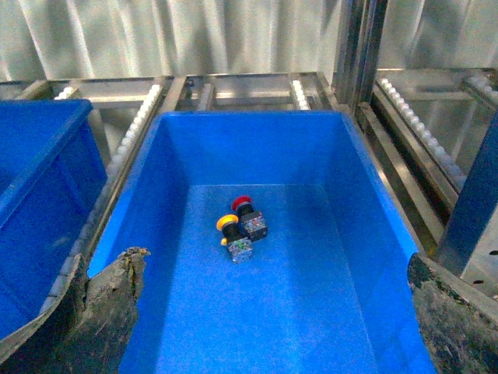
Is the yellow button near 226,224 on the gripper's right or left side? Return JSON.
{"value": "left"}
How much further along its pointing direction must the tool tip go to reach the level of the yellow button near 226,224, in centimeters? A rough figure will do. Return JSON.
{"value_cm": 36}
